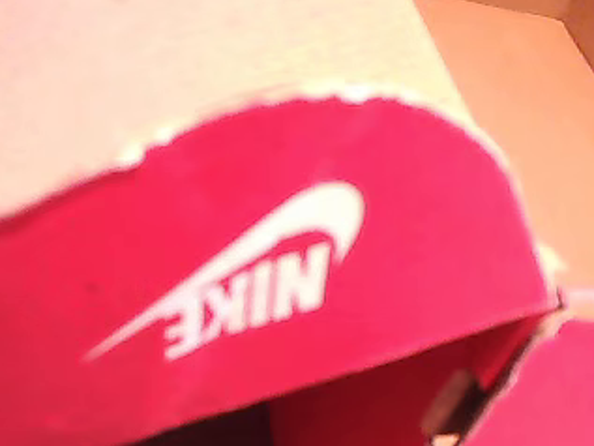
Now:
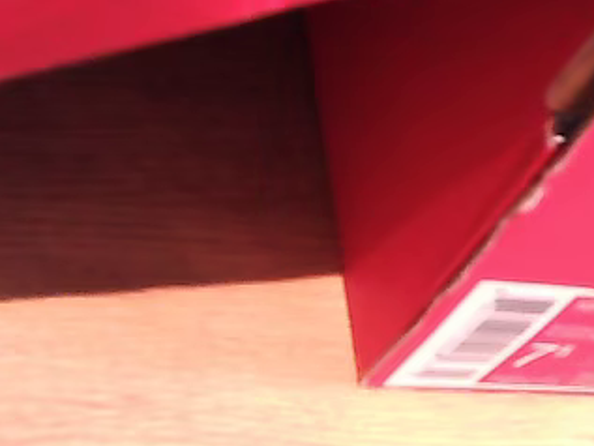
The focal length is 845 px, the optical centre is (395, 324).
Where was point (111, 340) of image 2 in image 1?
out of view
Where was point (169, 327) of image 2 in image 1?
out of view
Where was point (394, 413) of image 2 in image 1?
out of view
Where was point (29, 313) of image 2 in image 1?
out of view
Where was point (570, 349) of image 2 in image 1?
out of view
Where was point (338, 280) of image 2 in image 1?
out of view
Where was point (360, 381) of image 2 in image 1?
out of view
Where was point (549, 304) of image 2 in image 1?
out of view
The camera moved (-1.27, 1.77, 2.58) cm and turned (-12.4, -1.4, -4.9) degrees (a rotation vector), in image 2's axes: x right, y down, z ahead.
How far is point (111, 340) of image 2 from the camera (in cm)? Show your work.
Same point in image 1: out of view, so can't triangulate
Estimated depth ≈ 15.9 cm
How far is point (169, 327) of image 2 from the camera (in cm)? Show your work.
Same point in image 1: out of view, so can't triangulate
Estimated depth ≈ 16.6 cm
